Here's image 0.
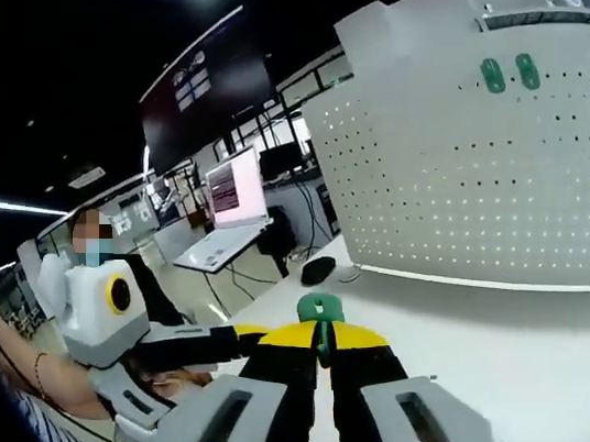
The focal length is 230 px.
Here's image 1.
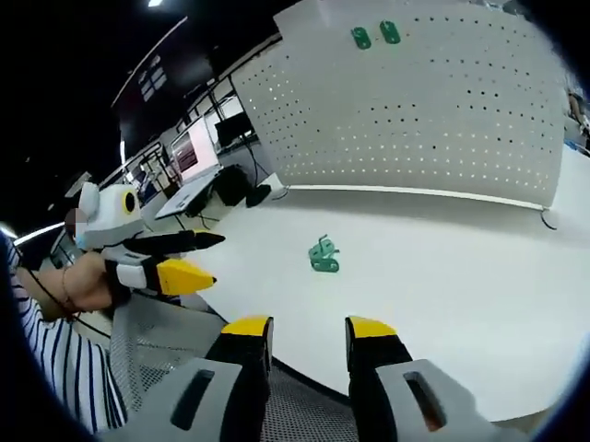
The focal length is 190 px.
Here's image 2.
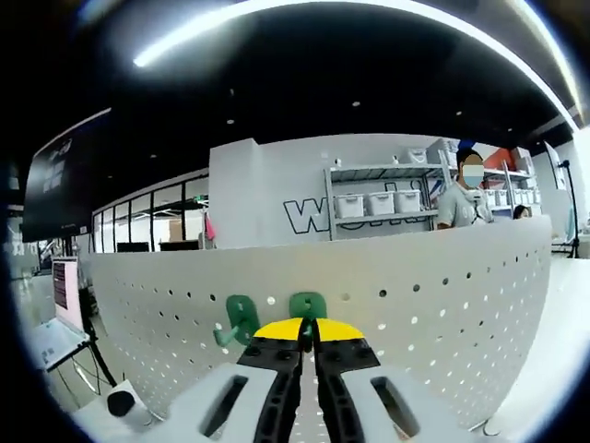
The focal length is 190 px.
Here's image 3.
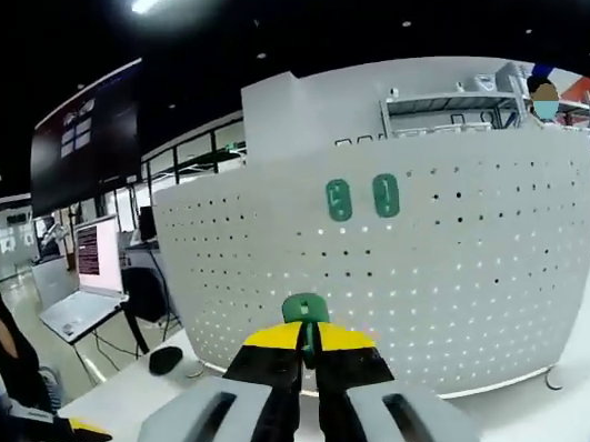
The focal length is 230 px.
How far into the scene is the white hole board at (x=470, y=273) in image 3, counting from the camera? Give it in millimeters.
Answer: 201 millimeters
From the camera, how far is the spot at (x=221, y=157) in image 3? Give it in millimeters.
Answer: 3888 millimeters
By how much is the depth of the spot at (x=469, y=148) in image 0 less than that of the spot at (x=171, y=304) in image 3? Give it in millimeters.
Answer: 1894 millimeters
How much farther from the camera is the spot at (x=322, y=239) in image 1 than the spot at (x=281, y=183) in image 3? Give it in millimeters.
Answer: 79 millimeters
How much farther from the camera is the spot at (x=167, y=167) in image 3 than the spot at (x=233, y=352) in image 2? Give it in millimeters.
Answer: 4316 millimeters
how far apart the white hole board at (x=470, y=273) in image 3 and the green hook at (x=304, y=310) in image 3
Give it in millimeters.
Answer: 202 millimeters
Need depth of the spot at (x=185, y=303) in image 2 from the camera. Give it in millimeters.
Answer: 139 millimeters
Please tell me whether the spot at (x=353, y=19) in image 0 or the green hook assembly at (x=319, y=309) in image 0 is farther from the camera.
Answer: the spot at (x=353, y=19) in image 0
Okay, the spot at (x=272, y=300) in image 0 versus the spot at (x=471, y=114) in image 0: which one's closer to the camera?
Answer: the spot at (x=471, y=114) in image 0
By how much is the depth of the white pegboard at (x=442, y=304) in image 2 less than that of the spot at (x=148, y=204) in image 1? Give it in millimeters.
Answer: 2916 millimeters
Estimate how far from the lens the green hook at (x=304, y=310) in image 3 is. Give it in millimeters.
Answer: 122 millimeters
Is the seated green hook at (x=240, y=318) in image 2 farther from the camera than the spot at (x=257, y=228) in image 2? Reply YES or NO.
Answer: NO
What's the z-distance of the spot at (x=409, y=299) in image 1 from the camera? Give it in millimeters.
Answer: 205 millimeters
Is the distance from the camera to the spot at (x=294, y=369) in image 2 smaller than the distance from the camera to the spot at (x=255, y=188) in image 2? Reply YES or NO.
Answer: YES
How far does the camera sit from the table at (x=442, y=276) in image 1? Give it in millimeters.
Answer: 205 millimeters
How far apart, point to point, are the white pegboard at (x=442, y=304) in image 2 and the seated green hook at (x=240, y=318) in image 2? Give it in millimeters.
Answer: 154 millimeters
